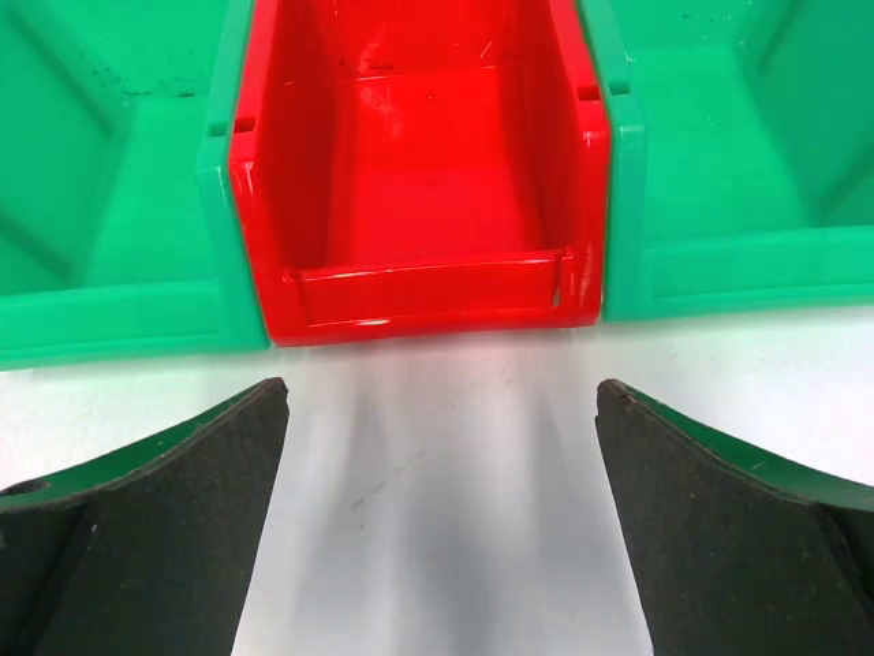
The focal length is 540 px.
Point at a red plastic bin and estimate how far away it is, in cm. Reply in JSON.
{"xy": [419, 146], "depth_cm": 26.9}
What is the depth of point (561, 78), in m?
0.186
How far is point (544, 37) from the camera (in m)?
0.208
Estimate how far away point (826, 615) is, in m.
0.063
